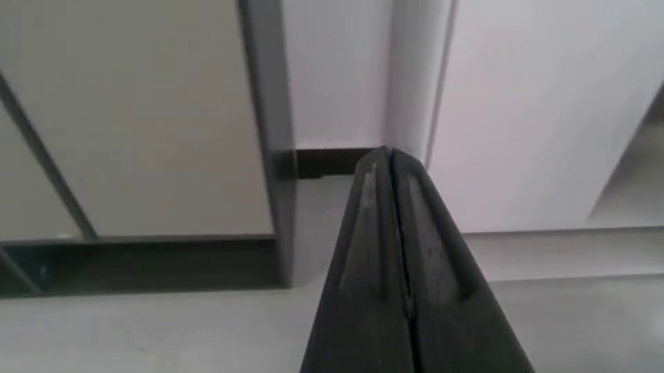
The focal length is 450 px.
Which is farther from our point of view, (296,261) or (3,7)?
(296,261)

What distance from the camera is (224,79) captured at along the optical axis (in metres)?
0.456

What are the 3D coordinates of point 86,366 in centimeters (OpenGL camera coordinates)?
(-33.8, -24.9, -64.0)

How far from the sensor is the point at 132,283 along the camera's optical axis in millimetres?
706

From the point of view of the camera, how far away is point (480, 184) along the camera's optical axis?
0.561 metres

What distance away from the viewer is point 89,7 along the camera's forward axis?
0.406 m

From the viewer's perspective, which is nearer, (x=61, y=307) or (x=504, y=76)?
(x=504, y=76)

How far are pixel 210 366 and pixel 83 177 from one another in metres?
0.302

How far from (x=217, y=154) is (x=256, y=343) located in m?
0.296

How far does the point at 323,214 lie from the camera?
821 mm

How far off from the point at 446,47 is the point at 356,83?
1.086ft

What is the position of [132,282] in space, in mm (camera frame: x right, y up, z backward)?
(-305, -147, -707)

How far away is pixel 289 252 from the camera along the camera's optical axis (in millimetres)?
699

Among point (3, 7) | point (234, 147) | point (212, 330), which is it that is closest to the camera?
point (3, 7)

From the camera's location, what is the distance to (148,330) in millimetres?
674

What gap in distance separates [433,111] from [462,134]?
4.8cm

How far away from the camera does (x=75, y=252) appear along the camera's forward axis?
0.733m

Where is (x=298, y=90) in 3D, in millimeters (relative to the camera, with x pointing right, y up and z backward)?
(-56, 162, -763)

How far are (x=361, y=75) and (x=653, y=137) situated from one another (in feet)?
1.654

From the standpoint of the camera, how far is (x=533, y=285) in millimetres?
716

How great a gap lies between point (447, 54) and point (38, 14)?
377 mm

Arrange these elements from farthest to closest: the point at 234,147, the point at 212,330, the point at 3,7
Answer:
1. the point at 212,330
2. the point at 234,147
3. the point at 3,7

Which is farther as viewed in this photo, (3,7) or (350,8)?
(350,8)
